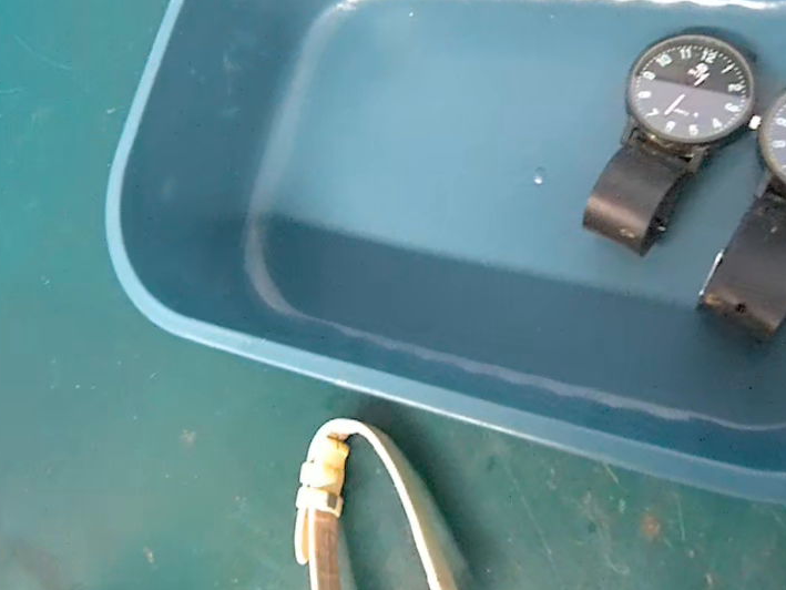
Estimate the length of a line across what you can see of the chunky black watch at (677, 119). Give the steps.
Real size ≈ 7.4 cm
Edge pixels: (617, 241), (718, 38)
Size in pixels = √((718 - 617)² + (241 - 38)²) = 227 px
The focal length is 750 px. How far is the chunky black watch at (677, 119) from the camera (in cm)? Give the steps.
Depth = focal length × real size / size in pixels = 750 × 7.4 / 227 = 24.4 cm
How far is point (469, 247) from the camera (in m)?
0.263
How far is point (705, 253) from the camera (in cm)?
23.7
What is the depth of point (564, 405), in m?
0.234
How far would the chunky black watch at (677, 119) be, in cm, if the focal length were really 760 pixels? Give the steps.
Depth = focal length × real size / size in pixels = 760 × 7.4 / 227 = 24.8 cm
